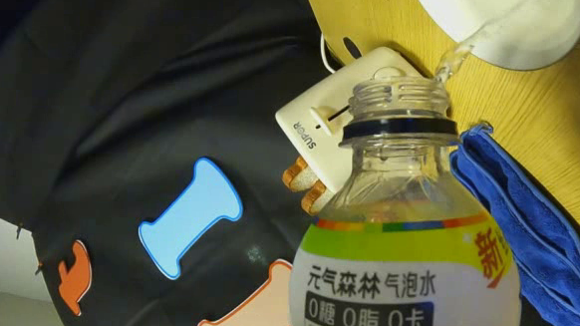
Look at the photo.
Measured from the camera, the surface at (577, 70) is 11.4cm away.
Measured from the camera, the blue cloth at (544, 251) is 21.1cm away.
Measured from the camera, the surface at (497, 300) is 5.1cm away.
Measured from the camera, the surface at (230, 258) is 62.0cm away.
